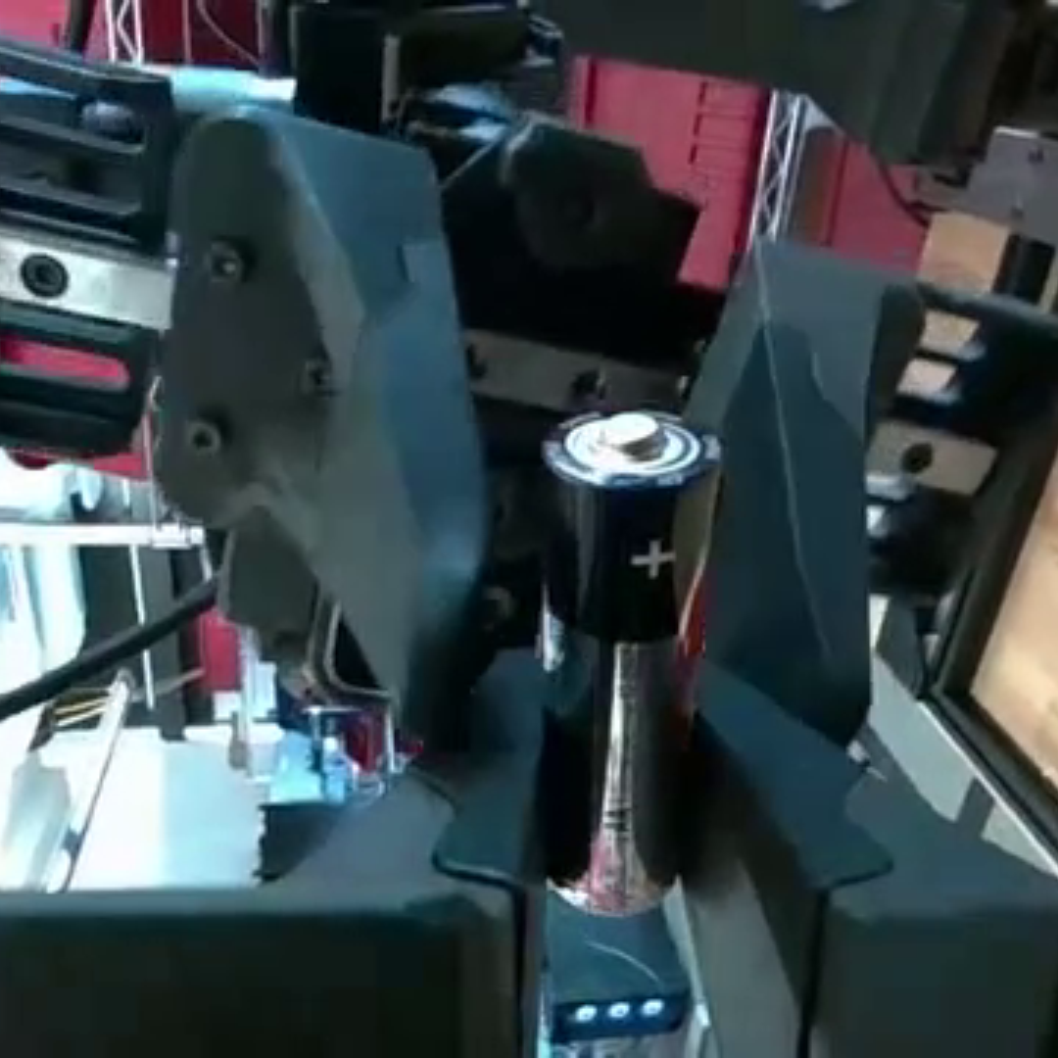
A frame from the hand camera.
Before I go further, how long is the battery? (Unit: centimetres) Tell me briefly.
Taking its longest dimension, the battery measures about 4.8 centimetres.
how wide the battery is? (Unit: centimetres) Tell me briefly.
For the battery, the width is 1.3 centimetres.
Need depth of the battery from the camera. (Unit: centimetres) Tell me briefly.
Relative to the camera, the battery sits at a depth of 8.0 centimetres.
